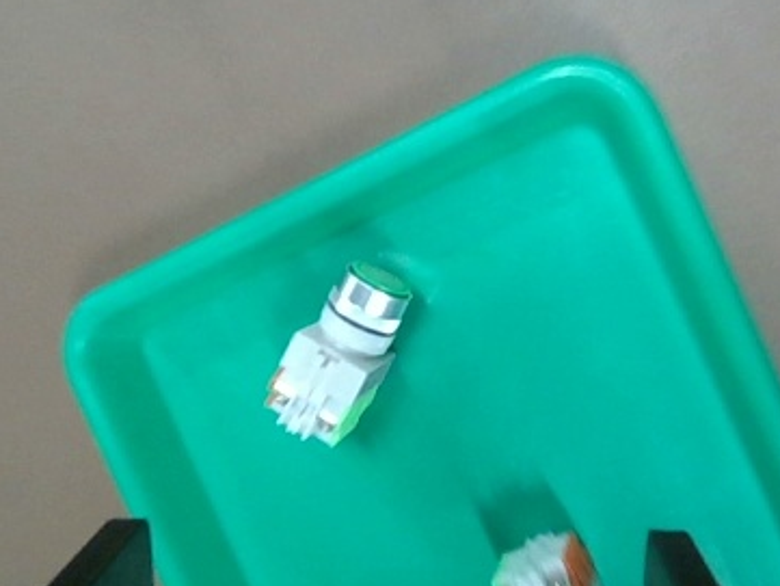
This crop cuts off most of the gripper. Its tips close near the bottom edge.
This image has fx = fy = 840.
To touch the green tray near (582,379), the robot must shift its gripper 2in right, 0in up and 6in forward.
